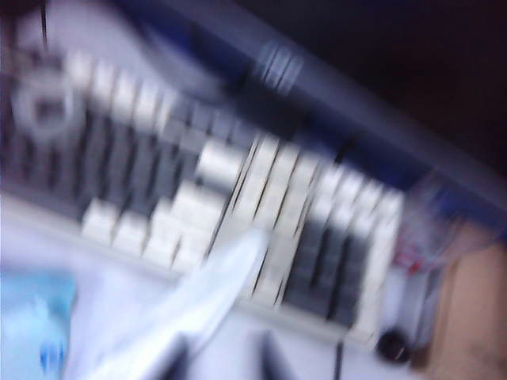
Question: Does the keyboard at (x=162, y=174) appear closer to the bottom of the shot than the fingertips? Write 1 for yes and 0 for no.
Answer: 0

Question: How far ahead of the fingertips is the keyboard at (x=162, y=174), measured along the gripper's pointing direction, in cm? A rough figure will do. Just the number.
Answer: 19

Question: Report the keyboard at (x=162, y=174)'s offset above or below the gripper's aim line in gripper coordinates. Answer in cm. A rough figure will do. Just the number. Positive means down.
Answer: 6

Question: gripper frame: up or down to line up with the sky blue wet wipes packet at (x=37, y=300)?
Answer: down

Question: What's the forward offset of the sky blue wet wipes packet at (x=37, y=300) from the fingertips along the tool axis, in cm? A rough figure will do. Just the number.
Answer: 9

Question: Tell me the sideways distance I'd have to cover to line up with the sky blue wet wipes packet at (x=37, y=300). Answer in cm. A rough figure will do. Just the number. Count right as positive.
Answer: -13

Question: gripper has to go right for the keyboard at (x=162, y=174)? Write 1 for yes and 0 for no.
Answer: 0

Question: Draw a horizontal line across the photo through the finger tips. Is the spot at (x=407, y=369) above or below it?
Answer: below

